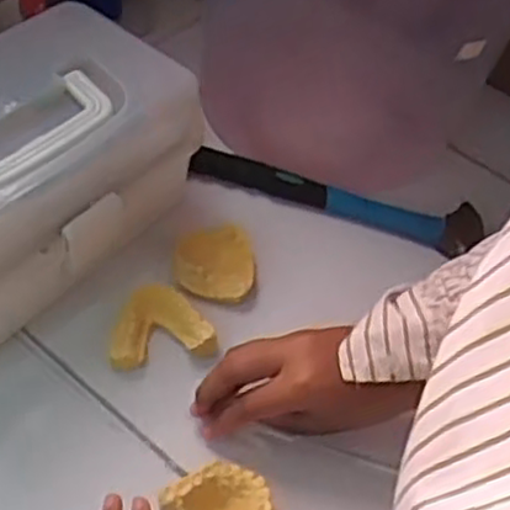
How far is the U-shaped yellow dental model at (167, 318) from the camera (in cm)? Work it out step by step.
Endpoints: (110, 339), (217, 339)
Real size ≈ 7.5 cm
Apparent size = 217 - 110 = 107 px
Focal length ≈ 840 px
Depth = focal length · real size / apparent size = 840 · 7.5 / 107 = 58.9 cm
